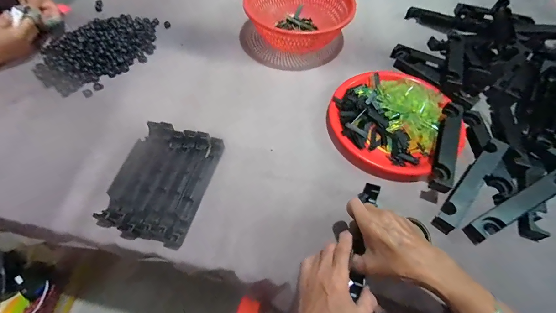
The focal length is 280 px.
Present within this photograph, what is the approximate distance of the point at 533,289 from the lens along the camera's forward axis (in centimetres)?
42.8

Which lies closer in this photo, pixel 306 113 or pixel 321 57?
pixel 306 113

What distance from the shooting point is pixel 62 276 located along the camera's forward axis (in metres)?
0.817

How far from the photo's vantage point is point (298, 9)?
0.760 m

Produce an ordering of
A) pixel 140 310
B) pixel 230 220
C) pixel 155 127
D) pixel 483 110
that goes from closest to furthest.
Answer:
pixel 230 220 < pixel 155 127 < pixel 483 110 < pixel 140 310

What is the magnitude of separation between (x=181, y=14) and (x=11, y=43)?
39.4cm

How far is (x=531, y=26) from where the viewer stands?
0.731 m

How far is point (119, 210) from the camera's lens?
0.454 m

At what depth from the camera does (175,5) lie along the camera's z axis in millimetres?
817

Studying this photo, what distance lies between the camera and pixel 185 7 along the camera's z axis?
813mm

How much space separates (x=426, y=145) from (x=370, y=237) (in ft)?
0.904

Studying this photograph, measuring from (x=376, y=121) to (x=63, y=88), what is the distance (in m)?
0.682

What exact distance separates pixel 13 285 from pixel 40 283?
0.206 ft

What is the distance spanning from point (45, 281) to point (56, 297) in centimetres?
5.8

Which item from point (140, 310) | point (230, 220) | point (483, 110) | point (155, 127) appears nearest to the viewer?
point (230, 220)

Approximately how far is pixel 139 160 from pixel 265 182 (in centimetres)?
23.3

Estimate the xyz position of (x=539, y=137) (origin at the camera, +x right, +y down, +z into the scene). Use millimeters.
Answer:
(483, -36, 510)

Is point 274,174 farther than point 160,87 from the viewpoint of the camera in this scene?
No

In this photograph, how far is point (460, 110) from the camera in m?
0.545

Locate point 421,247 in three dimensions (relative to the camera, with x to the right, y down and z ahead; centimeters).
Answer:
(17.6, 11.2, 33.9)

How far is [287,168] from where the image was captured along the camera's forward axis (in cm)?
53.8

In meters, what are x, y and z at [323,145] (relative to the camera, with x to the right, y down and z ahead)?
(0.091, -0.022, 0.549)
